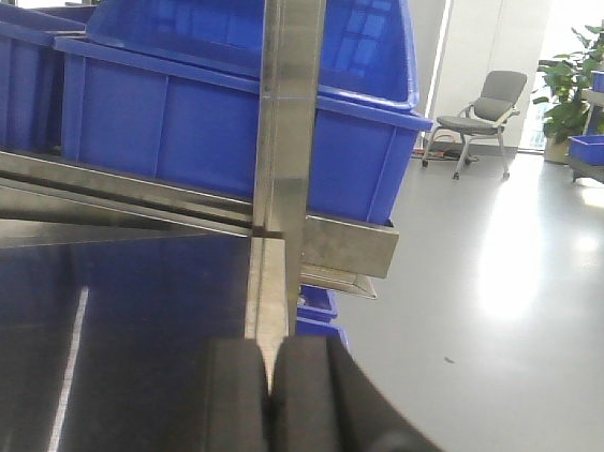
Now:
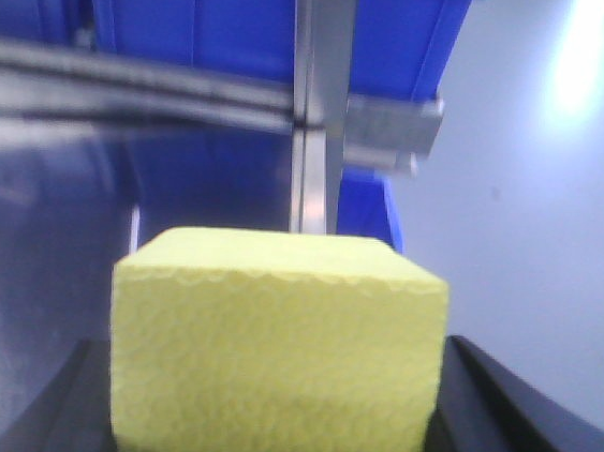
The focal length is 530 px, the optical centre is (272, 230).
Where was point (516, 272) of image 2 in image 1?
[481, 444]
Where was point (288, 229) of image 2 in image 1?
[244, 319]
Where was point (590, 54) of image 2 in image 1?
[520, 242]
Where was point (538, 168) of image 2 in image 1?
[488, 340]
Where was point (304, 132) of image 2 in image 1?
[262, 240]
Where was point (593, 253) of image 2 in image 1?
[555, 425]
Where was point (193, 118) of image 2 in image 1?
[150, 226]
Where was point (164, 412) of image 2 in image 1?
out of view
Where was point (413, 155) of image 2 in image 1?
[371, 276]
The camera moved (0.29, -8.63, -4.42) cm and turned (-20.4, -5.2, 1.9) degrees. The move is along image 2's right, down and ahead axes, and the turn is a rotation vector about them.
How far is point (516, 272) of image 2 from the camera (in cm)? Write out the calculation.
In image 1: (481, 444)
Lens distortion: small
Corrected for the turn = (481, 444) rotated by (20.4, 5.2, -1.9) degrees = (525, 241)
Disparity in y = 241 − 272 = -31 px
Pixels from centre = 241 − 230 = 11 px
Depth = (focal length × move down − pixels from centre × move ahead) ÷ disparity = (530 × (-8.63) − 11 × (-4.42)) ÷ (-31) = (-4573.9 − (-48.62)) ÷ (-31) = -4525.28 ÷ (-31) = 146.0 cm
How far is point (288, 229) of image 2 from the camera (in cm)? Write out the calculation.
In image 1: (244, 319)
Lens distortion: small
Corrected for the turn = (244, 319) rotated by (20.4, 5.2, -1.9) degrees = (292, 128)
Disparity in y = 128 − 229 = -101 px
Pixels from centre = 128 − 230 = -102 px
Depth = (focal length × move down − pixels from centre × move ahead) ÷ disparity = (530 × (-8.63) − (-102) × (-4.42)) ÷ (-101) = (-4573.9 − 450.84) ÷ (-101) = -5024.74 ÷ (-101) = 49.7 cm
